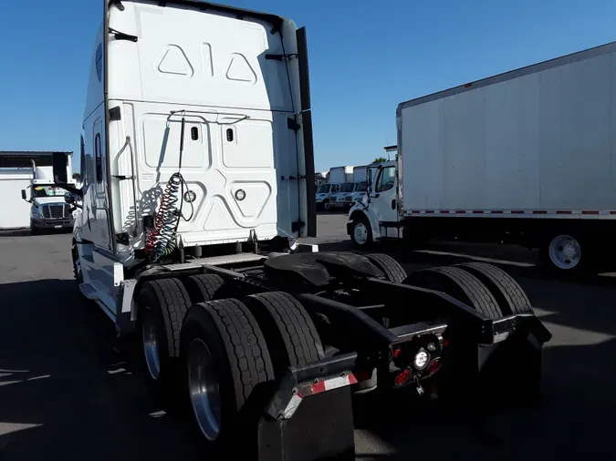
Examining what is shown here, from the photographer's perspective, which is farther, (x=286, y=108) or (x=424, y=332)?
(x=286, y=108)

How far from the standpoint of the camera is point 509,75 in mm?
10000

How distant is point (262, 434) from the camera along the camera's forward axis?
8.74 ft

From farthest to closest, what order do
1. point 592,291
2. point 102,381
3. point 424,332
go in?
point 592,291
point 102,381
point 424,332

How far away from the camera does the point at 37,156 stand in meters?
33.2

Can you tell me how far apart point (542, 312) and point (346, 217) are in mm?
23797

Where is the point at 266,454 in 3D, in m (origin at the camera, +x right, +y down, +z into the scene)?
(-0.22, 1.20, 2.68)

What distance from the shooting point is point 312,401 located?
2748 mm

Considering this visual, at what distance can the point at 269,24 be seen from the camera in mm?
6043

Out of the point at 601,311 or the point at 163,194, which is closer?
the point at 163,194

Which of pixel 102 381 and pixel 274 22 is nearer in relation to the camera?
pixel 102 381

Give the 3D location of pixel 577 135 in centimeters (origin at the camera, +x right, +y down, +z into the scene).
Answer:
(485, -172, 900)

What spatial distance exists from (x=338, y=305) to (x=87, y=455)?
6.45 feet

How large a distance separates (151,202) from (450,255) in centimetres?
913

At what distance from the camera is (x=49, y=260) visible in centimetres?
1434

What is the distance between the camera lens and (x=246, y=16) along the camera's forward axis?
5895 millimetres

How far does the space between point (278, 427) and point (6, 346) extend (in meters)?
4.65

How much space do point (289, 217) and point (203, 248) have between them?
112 centimetres

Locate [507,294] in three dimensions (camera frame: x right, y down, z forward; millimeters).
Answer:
(1556, 501, 3889)

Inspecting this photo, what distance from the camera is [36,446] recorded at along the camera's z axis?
3.49 m

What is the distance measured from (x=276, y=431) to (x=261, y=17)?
489cm

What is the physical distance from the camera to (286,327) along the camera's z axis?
298cm

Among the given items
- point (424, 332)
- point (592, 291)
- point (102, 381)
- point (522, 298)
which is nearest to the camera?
point (424, 332)
